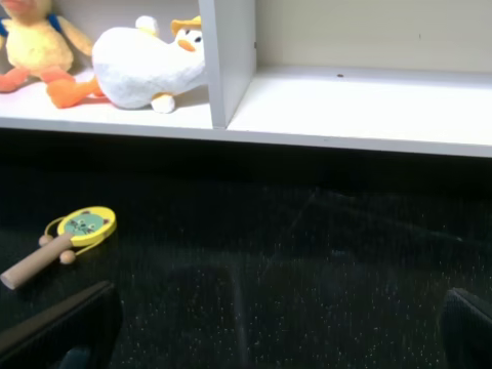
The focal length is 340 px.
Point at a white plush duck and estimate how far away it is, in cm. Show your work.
Location: (145, 67)
Opposite edges: (127, 29), (127, 108)
Apparent size = 108 - 29 = 79 px
Actual size ≈ 7.3 cm
Distance = focal length × actual size / apparent size = 340 × 7.3 / 79 = 31.4 cm
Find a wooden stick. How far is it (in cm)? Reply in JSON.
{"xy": [60, 244], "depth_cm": 29.6}
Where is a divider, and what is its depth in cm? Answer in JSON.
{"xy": [229, 62], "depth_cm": 31.6}
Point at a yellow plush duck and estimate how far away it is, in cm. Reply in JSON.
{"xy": [25, 41], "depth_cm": 37.4}
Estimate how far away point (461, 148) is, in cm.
29.6
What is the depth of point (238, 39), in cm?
34.1
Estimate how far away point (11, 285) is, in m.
0.26
